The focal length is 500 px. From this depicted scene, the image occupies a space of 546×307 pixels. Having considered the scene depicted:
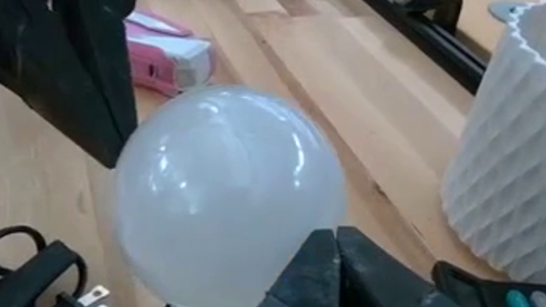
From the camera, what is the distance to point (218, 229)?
0.345ft

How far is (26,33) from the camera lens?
0.415 feet

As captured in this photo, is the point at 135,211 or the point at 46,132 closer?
the point at 135,211

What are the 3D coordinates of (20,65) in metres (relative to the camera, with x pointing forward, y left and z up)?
(0.133, 0.066, 0.023)

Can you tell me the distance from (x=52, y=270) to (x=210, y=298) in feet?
0.494

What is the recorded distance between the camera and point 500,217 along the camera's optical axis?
25.3 centimetres

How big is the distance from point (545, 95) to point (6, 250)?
0.270 metres

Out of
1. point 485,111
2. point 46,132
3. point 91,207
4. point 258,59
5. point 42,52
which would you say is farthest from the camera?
point 258,59

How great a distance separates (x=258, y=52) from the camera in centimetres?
44.8

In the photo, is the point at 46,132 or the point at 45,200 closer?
the point at 45,200

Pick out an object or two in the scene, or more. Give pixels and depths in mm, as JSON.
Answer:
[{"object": "bulb", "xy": [227, 200], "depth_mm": 106}]

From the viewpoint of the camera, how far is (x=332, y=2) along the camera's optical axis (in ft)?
1.792

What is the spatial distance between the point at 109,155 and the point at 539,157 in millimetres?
189

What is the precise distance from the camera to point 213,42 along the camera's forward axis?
455 mm

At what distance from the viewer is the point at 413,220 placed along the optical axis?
30.2 centimetres

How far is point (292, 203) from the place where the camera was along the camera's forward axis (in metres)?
0.109

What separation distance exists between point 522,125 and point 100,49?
0.187m

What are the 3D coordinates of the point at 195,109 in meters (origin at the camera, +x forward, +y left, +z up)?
(0.119, 0.018, 0.010)
